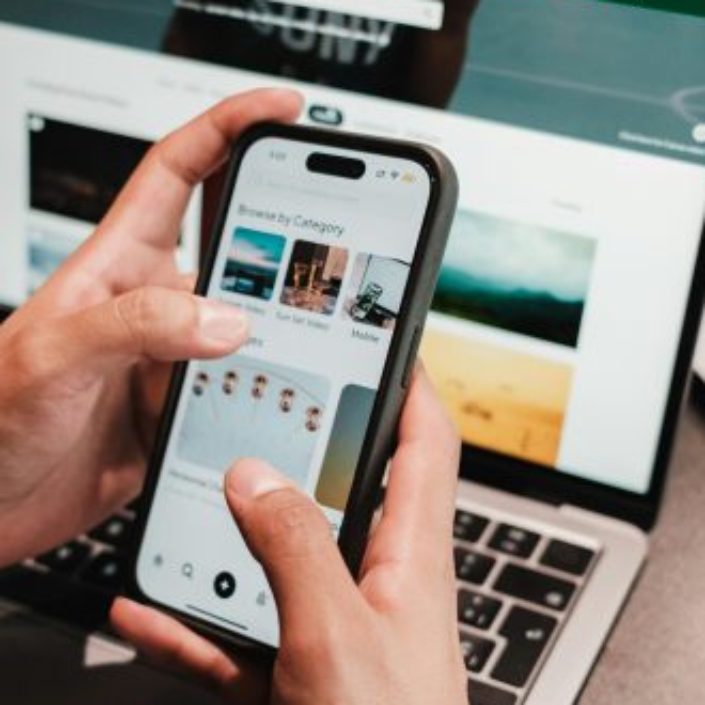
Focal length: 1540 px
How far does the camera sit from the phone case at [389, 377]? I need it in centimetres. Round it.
45 centimetres

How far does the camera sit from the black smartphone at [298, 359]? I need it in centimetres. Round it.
47 centimetres

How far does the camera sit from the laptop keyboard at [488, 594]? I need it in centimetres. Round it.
50 centimetres

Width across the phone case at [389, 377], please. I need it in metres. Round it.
0.07 metres

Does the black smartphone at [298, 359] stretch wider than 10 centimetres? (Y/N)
N

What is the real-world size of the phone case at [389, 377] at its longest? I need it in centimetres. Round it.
16 centimetres

